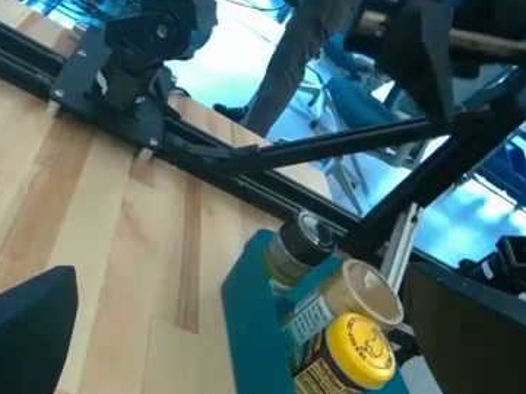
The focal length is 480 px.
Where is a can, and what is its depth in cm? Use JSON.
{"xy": [344, 362], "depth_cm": 29.9}
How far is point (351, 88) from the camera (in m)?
2.599
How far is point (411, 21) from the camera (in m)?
0.294
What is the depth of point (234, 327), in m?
0.398
